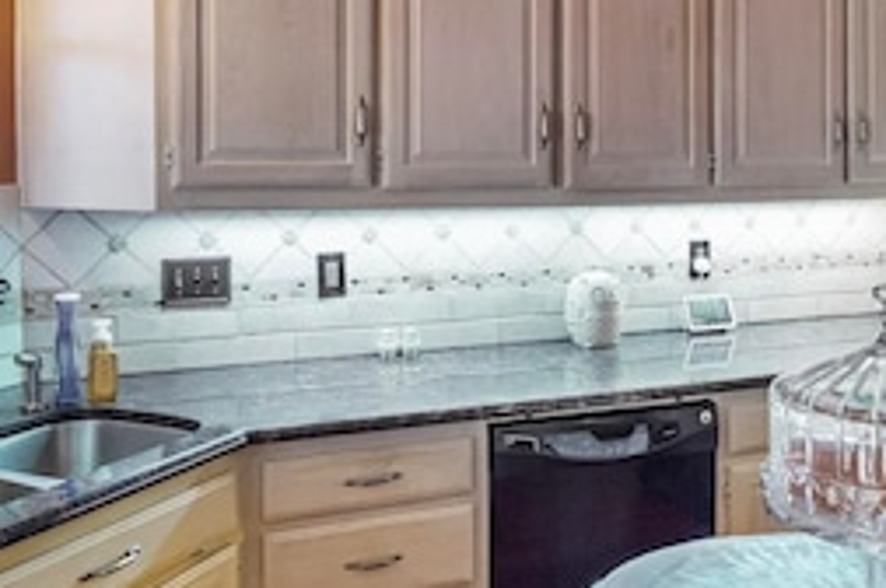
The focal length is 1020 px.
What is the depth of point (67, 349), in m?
2.24
